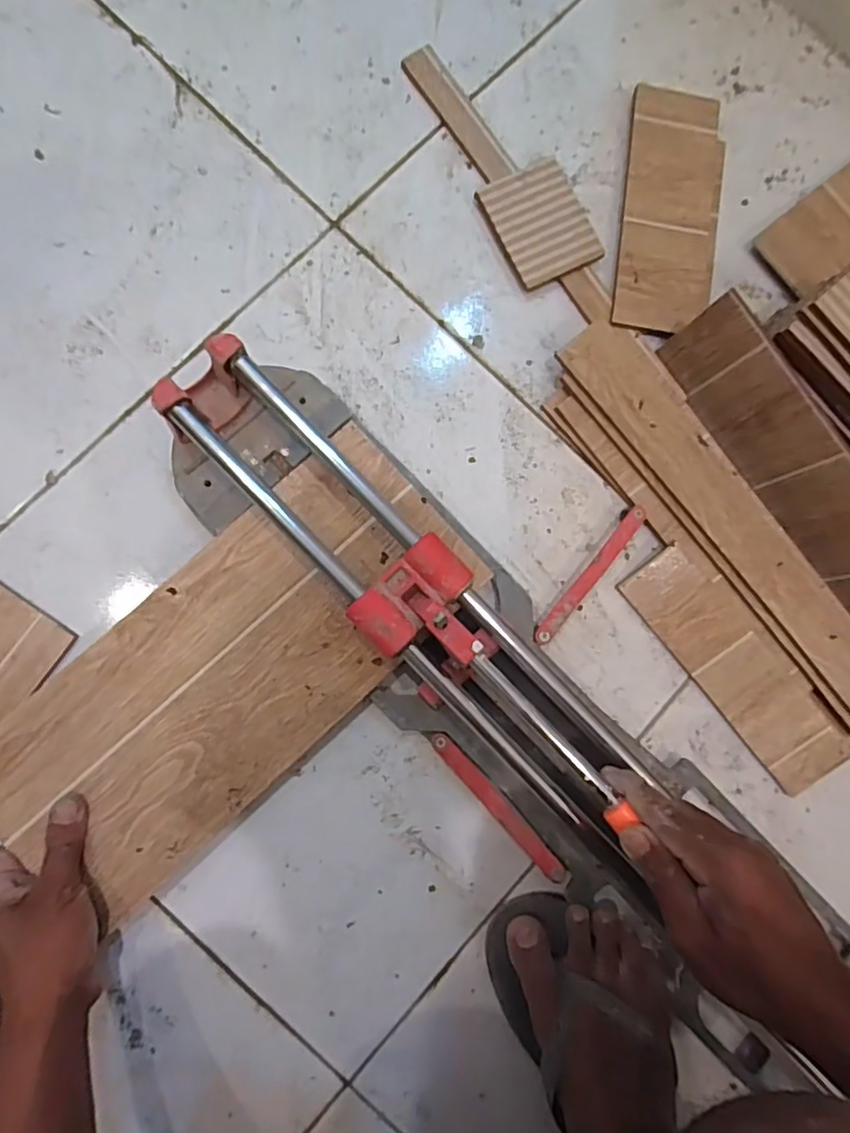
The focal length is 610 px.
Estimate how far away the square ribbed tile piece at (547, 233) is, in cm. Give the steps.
Edges: (513, 173), (567, 274)
True span: about 10.1 cm
Span in the image = sqrt((567 - 513)^2 + (274 - 173)^2) = 115 px
Distance from the camera = focal length * true span / span in the image = 610 * 10.1 / 115 = 53.6 cm
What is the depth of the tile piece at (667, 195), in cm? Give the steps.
Edges: (683, 92), (656, 333)
True span: about 21.9 cm
Span in the image = sqrt((683 - 656)^2 + (333 - 92)^2) = 243 px
Distance from the camera = focal length * true span / span in the image = 610 * 21.9 / 243 = 55.0 cm
